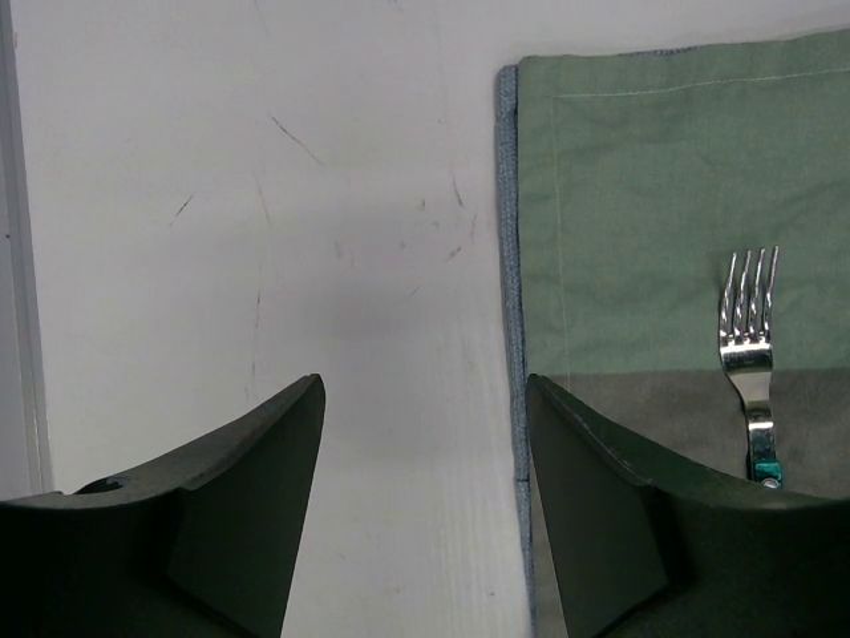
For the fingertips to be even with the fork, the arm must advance 2.9 inches.
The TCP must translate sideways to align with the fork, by 6.1 inches right.
